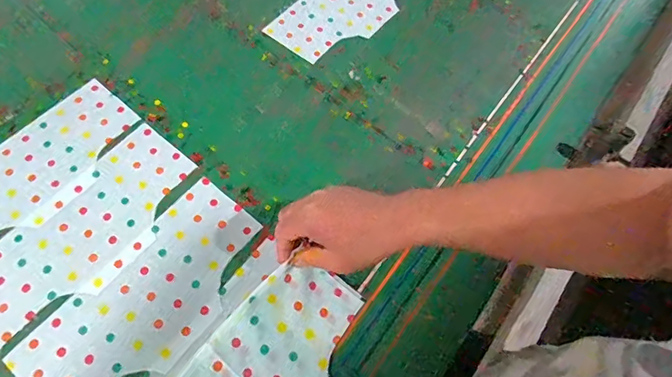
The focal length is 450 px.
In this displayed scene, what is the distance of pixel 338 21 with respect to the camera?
2.376ft

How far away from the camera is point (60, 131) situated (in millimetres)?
581

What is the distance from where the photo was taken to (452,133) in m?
0.650

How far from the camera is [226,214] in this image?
556 millimetres

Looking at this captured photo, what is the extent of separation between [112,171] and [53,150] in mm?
90

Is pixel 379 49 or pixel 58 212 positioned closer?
pixel 58 212

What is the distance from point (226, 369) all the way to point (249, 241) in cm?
14.4

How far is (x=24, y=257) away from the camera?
50.4 centimetres

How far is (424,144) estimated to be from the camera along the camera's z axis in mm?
634

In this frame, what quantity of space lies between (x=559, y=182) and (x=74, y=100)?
621 millimetres

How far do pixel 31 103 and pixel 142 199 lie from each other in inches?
9.69

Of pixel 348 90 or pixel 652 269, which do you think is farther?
pixel 348 90

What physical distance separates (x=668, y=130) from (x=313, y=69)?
1.544ft

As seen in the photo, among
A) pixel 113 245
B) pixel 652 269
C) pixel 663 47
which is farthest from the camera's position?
pixel 663 47

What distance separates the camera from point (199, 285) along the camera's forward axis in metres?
0.517

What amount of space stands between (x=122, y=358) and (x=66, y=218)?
0.619 ft

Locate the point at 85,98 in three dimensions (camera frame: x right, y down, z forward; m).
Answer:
(-0.362, -0.130, 0.608)

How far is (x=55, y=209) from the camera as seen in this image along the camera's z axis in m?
0.533

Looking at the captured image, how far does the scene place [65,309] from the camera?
48.7 centimetres

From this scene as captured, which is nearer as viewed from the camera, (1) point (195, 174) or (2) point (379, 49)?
(1) point (195, 174)

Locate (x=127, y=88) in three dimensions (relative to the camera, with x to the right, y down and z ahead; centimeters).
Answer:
(-31.0, -14.8, 62.8)

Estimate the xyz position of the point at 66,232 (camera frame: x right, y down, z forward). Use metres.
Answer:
(-0.329, 0.053, 0.524)

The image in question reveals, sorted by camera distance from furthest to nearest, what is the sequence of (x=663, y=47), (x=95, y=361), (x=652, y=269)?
1. (x=663, y=47)
2. (x=95, y=361)
3. (x=652, y=269)
